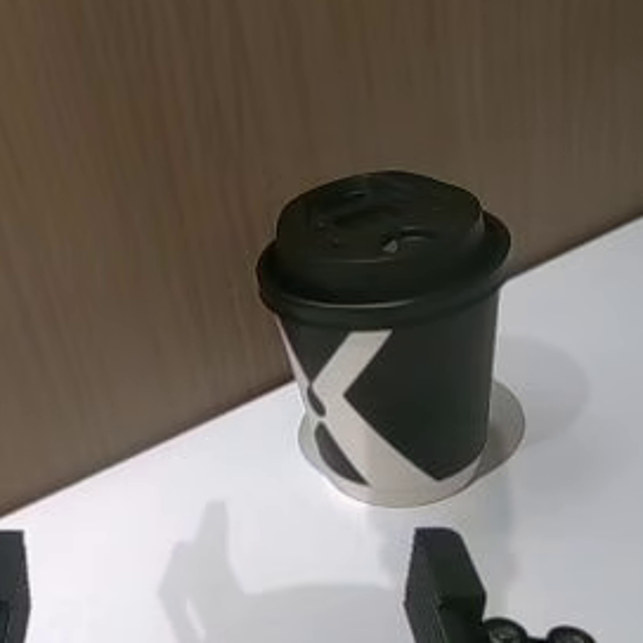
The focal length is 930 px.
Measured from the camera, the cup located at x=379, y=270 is 11.7 inches away.
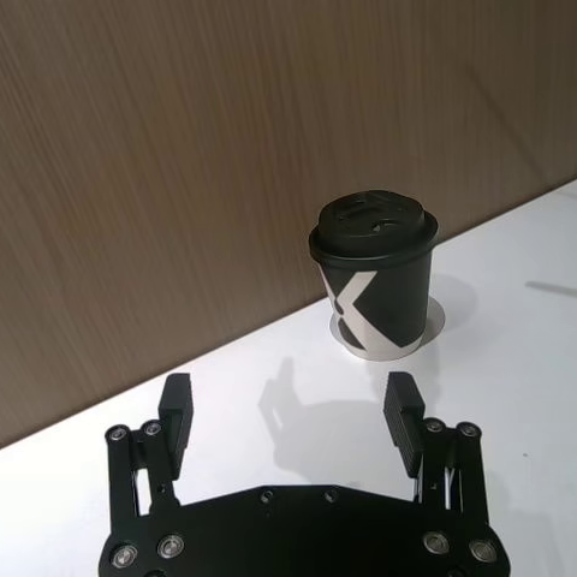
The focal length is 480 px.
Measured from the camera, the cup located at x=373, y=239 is 11.6 inches away.
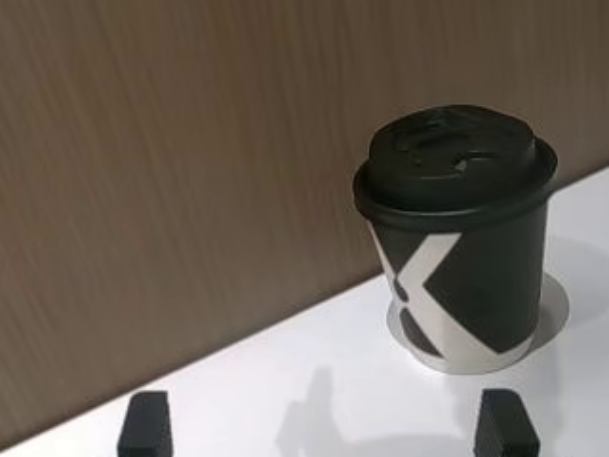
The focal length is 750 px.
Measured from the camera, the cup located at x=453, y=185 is 11.7 inches away.
